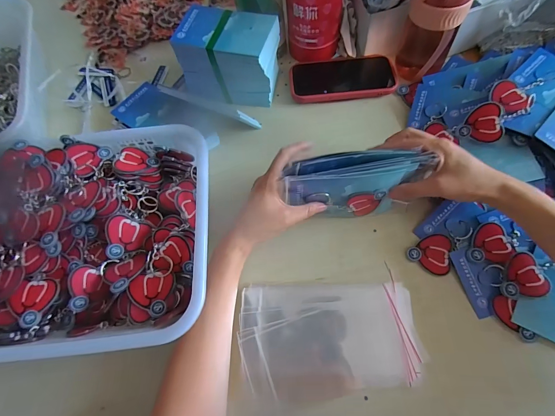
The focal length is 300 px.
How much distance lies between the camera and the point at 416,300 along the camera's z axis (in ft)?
1.178

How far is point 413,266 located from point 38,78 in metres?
0.643

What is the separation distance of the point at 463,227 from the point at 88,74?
0.670 meters

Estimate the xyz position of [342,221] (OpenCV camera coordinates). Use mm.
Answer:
(87, 18, 399)

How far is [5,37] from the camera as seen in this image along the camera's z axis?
2.001 ft

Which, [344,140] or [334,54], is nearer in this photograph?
[344,140]

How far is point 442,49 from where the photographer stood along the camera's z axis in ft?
1.473

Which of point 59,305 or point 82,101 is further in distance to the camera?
point 82,101

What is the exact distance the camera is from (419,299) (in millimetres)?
359

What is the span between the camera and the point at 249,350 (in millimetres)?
348

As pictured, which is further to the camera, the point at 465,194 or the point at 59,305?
the point at 59,305

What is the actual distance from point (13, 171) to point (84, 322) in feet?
0.660

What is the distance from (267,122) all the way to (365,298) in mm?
304

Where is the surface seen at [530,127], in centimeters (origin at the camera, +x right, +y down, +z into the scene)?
(32.6, -10.4, 37.6)

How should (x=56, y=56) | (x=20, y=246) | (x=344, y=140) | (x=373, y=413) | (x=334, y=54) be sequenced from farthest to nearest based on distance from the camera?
1. (x=56, y=56)
2. (x=334, y=54)
3. (x=344, y=140)
4. (x=20, y=246)
5. (x=373, y=413)

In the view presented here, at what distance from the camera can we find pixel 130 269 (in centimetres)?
35.9

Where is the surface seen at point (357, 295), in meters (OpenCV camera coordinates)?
(0.099, 0.107, 0.367)

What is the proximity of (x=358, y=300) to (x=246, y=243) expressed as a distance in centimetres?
15.4

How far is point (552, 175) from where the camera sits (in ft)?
1.218

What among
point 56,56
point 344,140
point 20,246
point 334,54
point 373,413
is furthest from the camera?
point 56,56

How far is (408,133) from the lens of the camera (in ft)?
1.244

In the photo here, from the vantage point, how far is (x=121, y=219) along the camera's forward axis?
0.364m

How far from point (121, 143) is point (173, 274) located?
200mm
